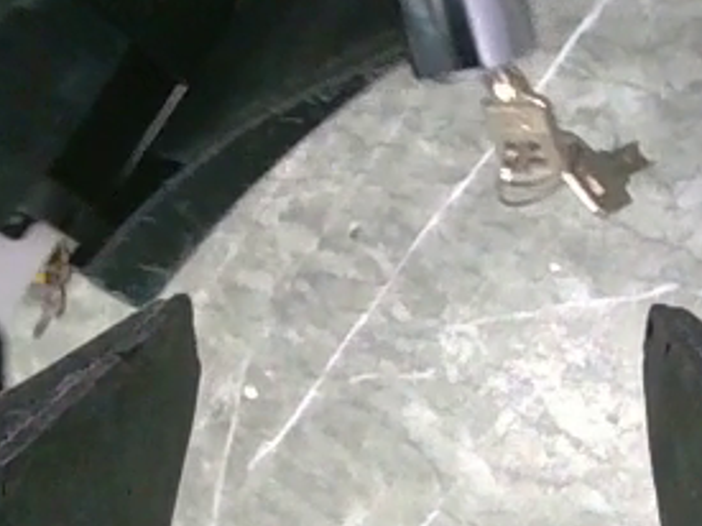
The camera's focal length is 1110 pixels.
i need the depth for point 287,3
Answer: 24.7cm
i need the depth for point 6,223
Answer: 24.0cm
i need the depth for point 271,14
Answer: 25.0cm
